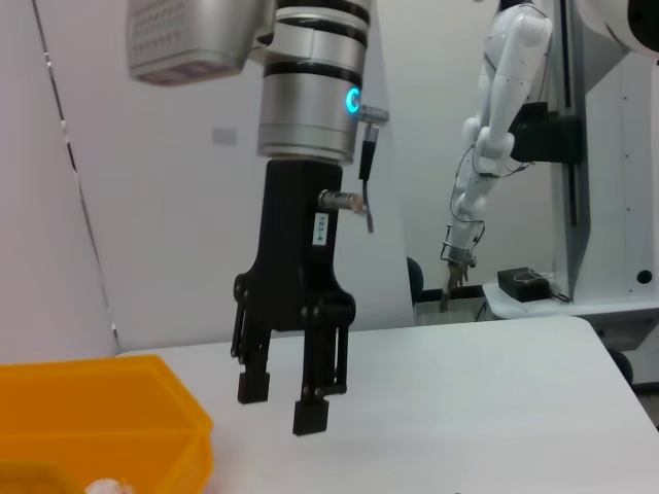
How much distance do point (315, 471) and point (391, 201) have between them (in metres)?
0.358

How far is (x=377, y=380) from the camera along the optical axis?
65.2cm

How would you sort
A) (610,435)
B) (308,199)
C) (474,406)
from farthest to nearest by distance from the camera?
(474,406)
(610,435)
(308,199)

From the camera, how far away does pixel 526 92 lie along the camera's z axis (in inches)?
67.93

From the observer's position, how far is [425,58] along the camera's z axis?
2.382 metres

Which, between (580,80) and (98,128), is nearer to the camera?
(98,128)

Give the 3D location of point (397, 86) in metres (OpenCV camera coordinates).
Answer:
(0.292, -0.630, 2.430)

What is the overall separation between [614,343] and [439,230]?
2.751ft

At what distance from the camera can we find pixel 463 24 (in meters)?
2.328

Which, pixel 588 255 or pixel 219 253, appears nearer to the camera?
pixel 219 253

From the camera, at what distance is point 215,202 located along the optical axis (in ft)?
2.598

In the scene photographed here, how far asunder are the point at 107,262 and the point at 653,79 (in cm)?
161.4

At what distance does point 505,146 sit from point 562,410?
133.6 centimetres

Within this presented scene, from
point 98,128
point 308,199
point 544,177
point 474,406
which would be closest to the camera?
point 308,199

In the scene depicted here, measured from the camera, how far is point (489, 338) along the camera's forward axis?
708mm

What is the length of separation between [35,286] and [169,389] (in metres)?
0.308

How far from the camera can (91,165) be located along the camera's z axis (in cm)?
79.7

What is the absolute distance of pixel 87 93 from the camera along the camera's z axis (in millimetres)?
771

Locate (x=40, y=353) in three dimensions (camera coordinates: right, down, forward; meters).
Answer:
(-0.314, 0.116, 0.707)

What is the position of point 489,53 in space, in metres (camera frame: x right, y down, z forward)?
(0.501, -0.590, 1.892)

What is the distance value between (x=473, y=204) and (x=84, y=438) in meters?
1.506

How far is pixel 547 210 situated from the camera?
2.544 metres
